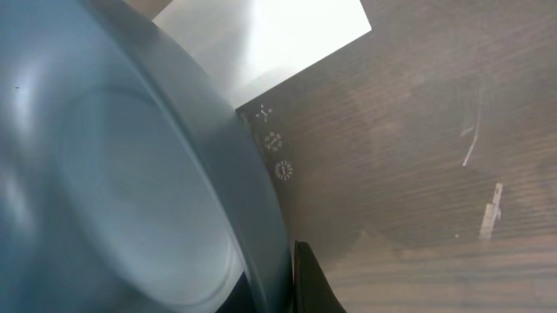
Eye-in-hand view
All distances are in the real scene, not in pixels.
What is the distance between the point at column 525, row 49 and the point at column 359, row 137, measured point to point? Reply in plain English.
64 mm
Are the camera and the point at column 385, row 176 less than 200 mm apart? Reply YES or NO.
YES
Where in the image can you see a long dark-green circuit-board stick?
This image doesn't seem to have a long dark-green circuit-board stick in it.
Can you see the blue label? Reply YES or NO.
NO
